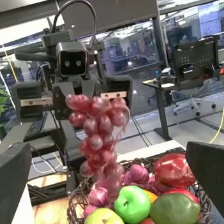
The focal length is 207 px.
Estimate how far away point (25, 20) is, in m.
3.242
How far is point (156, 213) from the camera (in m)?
0.361
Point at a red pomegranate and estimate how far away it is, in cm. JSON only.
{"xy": [172, 167], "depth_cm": 44.3}
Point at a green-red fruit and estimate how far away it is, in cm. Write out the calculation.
Location: (175, 210)
Edge pixels: (151, 208), (200, 208)
Size in pixels = 200 - 151 = 49 px
Real size: about 8.0 cm
Distance from the camera = focal length * real size / size in pixels = 207 * 8.0 / 49 = 33.8 cm
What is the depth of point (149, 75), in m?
3.740
